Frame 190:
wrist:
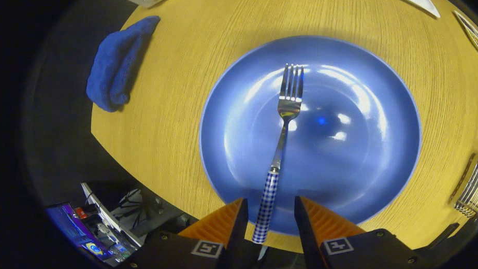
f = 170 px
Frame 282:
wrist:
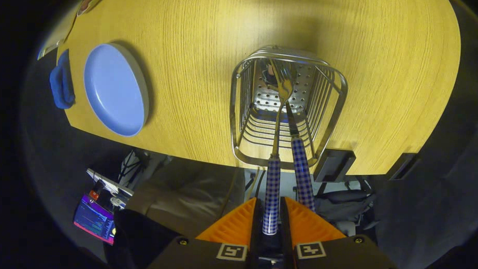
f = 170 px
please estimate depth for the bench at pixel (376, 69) approximately 15 cm
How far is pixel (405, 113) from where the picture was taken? approximately 17 cm
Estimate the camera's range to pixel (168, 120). approximately 29 cm
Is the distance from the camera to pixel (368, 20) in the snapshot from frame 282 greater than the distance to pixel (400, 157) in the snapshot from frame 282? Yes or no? no
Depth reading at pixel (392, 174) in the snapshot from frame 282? approximately 24 cm
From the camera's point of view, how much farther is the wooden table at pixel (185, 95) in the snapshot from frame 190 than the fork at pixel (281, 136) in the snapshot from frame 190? approximately 6 cm
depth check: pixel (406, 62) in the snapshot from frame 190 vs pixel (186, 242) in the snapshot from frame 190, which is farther pixel (406, 62) in the snapshot from frame 190
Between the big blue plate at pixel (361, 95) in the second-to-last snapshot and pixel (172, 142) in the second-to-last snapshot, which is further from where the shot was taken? pixel (172, 142) in the second-to-last snapshot
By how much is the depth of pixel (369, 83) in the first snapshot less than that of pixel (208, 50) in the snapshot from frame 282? 8 cm
